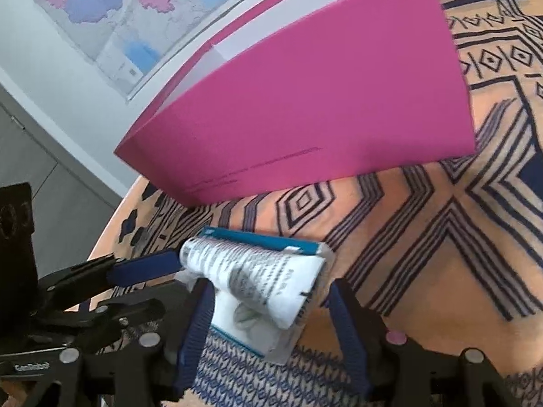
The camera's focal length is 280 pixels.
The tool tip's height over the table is 2.6 cm.
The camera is 12.3 cm above the table.
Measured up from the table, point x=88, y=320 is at 8.1 cm.
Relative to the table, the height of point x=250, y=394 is 0.0 cm.
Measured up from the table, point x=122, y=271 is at 5.5 cm.
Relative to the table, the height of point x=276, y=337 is 1.8 cm.
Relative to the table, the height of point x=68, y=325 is 8.7 cm.
